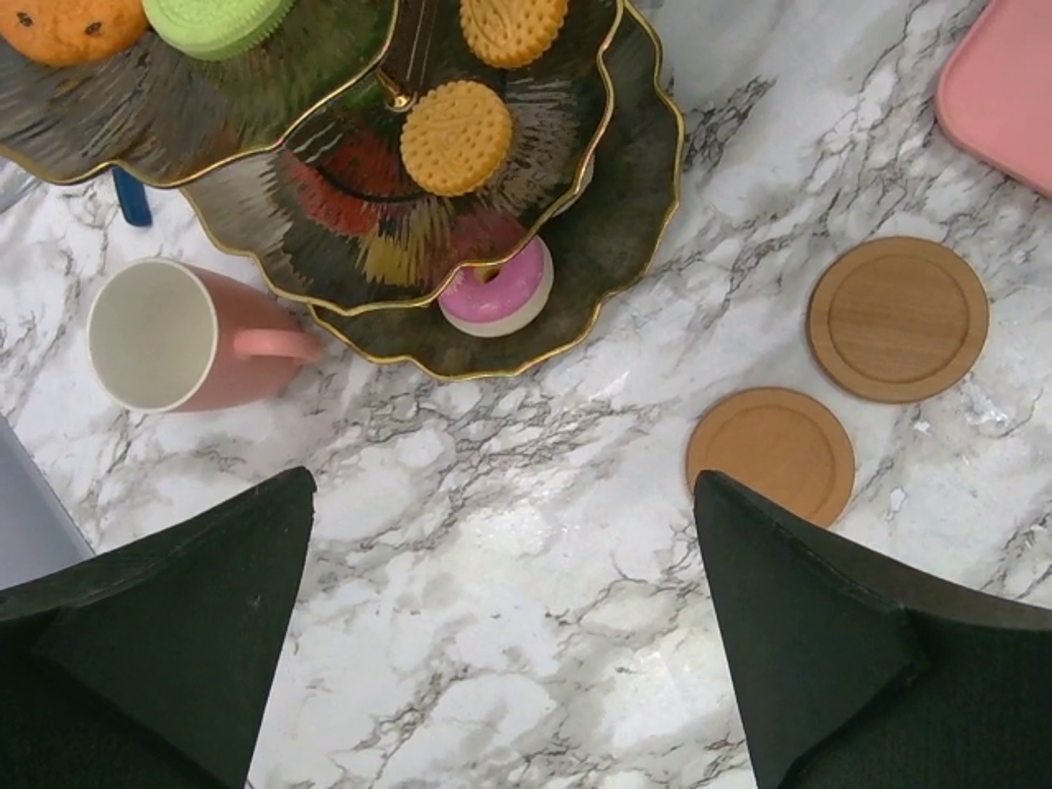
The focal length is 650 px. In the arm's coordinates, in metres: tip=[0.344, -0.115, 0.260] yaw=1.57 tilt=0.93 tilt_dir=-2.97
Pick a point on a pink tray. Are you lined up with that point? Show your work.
Pink tray: pixel (995, 86)
Spot straight below the gripper: (608, 451)
Gap right in the picture ≈ 0.206 m
Gap up in the picture ≈ 0.194 m
Picture right, in the arm's axes = (cos(yaw), sin(yaw)) = (cos(1.57), sin(1.57)) = (0.001, 1.000)
Picture up, in the arm's axes = (-sin(yaw), cos(yaw)) = (-1.000, 0.001)
Move = gap right * picture right + gap up * picture up = 0.206 * (0.001, 1.000) + 0.194 * (-1.000, 0.001) = (-0.194, 0.206) m
Target = tip + move = (0.344, -0.115) + (-0.194, 0.206) = (0.150, 0.091) m
Distance to move = sqrt((-0.194)^2 + 0.206^2) = 0.283 m
Lined up (within 0.02 m)? 0.283 >= 0.02, so no
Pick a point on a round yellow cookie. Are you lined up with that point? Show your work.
Round yellow cookie: pixel (457, 130)
Spot straight below the gripper: (608, 451)
Gap right in the picture ≈ -0.047 m
Gap up in the picture ≈ 0.135 m
Picture right, in the arm's axes = (cos(yaw), sin(yaw)) = (cos(1.57), sin(1.57)) = (0.001, 1.000)
Picture up, in the arm's axes = (-sin(yaw), cos(yaw)) = (-1.000, 0.001)
Move = gap right * picture right + gap up * picture up = -0.047 * (0.001, 1.000) + 0.135 * (-1.000, 0.001) = (-0.135, -0.047) m
Target = tip + move = (0.344, -0.115) + (-0.135, -0.047) = (0.209, -0.162) m
Distance to move = sqrt((-0.135)^2 + (-0.047)^2) = 0.143 m
Lined up (within 0.02 m)? 0.143 >= 0.02, so no
